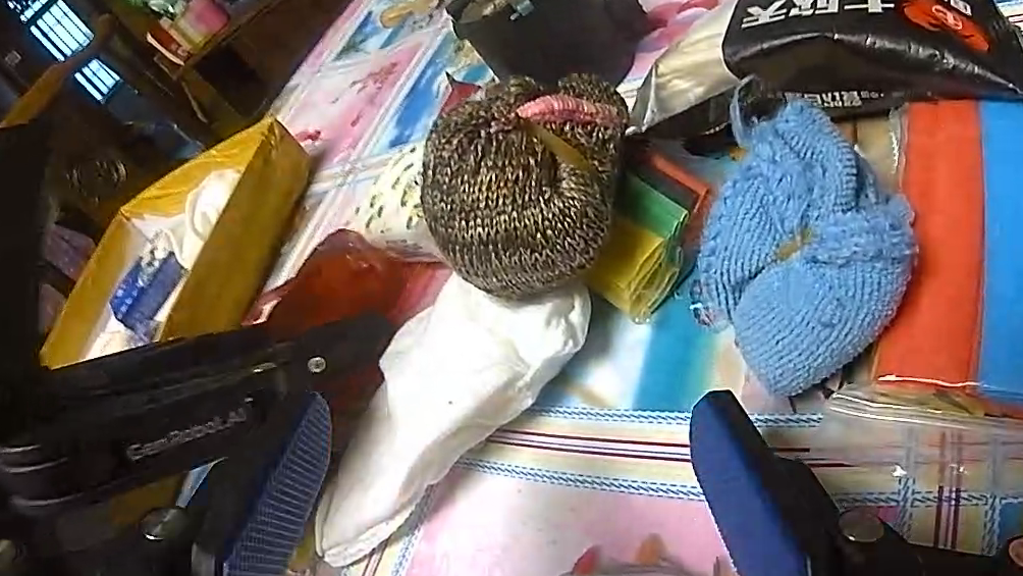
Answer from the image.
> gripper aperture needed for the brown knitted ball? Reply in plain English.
About 51 mm across.
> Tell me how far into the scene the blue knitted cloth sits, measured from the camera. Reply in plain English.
It's about 113 mm away.
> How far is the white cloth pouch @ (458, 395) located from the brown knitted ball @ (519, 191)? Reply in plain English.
roughly 56 mm
